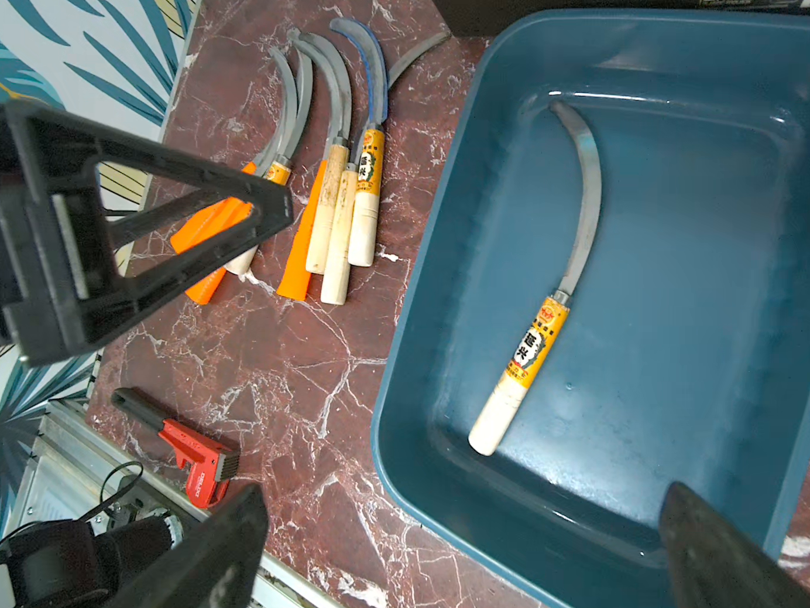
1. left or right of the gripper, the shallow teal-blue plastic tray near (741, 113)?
Hmm, right.
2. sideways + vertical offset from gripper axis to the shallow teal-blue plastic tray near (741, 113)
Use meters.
Shift 0.204 meters right and 0.059 meters up.
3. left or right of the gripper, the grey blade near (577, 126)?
Hmm, right.
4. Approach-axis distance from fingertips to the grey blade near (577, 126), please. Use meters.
Close to 0.287 meters.
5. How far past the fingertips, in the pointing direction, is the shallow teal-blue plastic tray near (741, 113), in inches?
9.8 inches forward.
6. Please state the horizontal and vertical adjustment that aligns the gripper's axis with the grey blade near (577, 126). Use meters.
Move the gripper 0.095 meters right and 0.046 meters up.
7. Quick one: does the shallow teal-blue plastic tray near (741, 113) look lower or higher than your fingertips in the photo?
The shallow teal-blue plastic tray near (741, 113) is higher in the photo.
